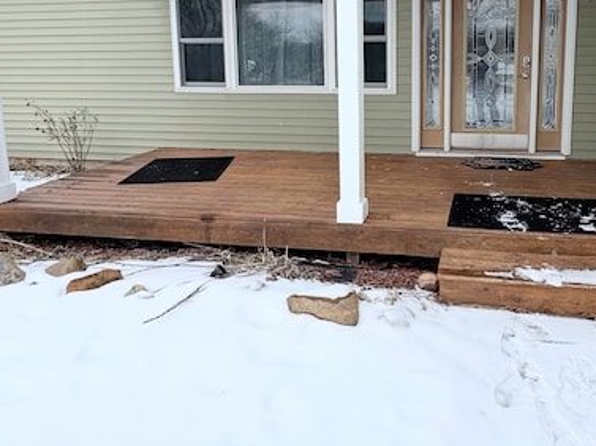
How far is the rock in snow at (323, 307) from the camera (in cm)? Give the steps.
Opposite edges: (288, 310), (359, 308)
Real span ≈ 38.9 cm
Span in the image = √((359 − 288)² + (310 − 308)²) = 71 px
Focal length ≈ 600 px
Distance = focal length × real span ÷ span in the image = 600 × 38.9 ÷ 71 = 328.7 cm
